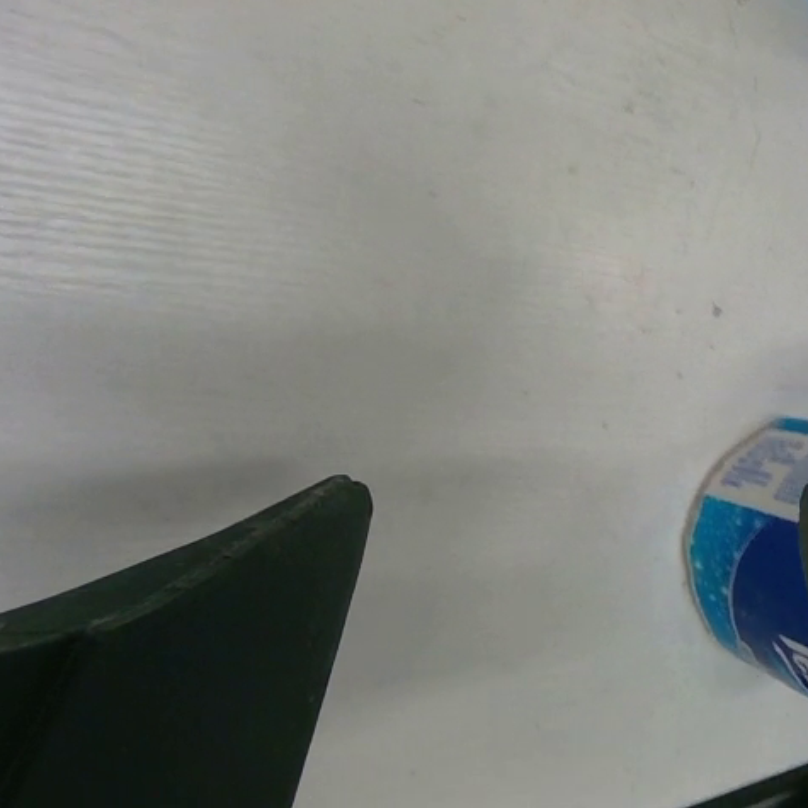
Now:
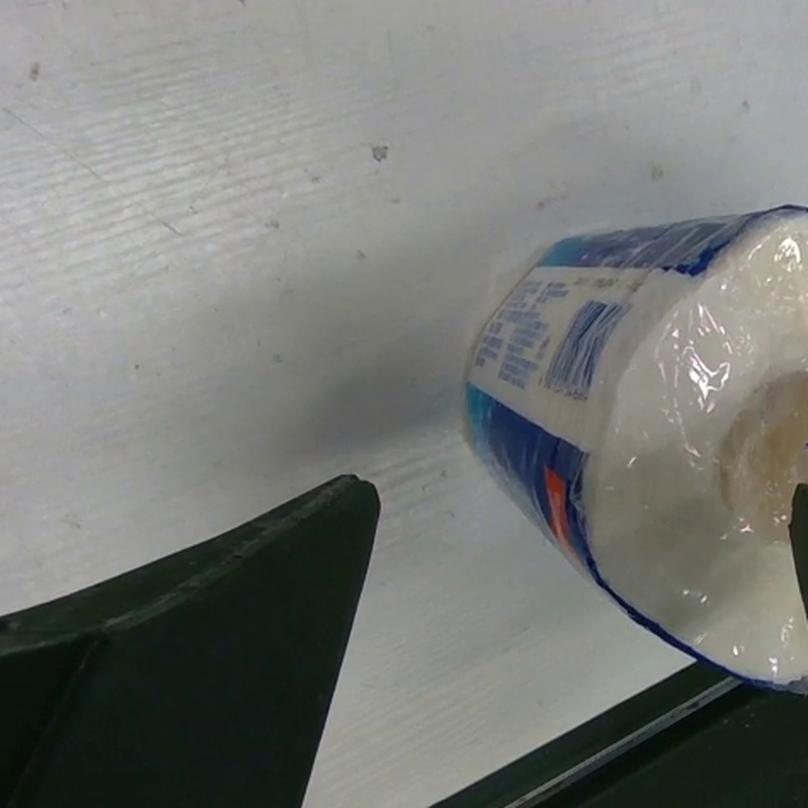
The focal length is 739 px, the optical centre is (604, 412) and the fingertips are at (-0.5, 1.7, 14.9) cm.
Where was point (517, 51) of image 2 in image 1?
[804, 285]
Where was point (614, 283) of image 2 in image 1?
out of view
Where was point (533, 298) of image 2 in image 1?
[801, 452]
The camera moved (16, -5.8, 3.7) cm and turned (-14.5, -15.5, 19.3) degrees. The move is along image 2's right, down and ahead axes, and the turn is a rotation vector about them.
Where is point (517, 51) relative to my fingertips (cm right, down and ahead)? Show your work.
Match in image 1: (804, 285)
Lens distortion: small
With the camera's turn undone = (804, 285) rotated by (14.5, 15.5, -19.3) degrees = (968, -60)
Parallax in x = 968 - 517 = 451 px
Pixels from centre = 968 - 604 = 364 px
Depth = (focal length × move right - pixels from centre × move ahead) / parallax = (739 × 16 - 364 × 3.7) / 451 = (11824 - 1346.8) / 451 = 10477.2 / 451 = 23.2 cm
Right of the camera = (x - centre x) × depth / focal length = (517 - 604) × 23.2 / 739 = -2.7 cm
Down from the camera = (y - centre y) × depth / focal length = (51 - 412) × 23.2 / 739 = -11.3 cm
Offset = (right, down, depth) - fingertips = (-2.7, -11.3, 23.2) - (-0.5, 1.7, 14.9) = (-2.2, -13.0, 8.3) cm
Is that point where the fingertips would close? no
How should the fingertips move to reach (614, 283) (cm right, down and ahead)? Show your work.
Match in image 1: out of view, so can't triangulate
Estimated depth ≈ 17.3 cm
Right of the camera = (x - centre x) × depth / focal length = (614 - 604) × 17.3 / 739 = 0.2 cm
Down from the camera = (y - centre y) × depth / focal length = (283 - 412) × 17.3 / 739 = -3.0 cm
Offset = (right, down, depth) - fingertips = (0.2, -3.0, 17.3) - (-0.5, 1.7, 14.9) = (0.7, -4.7, 2.4) cm
Is that point where the fingertips would close? no
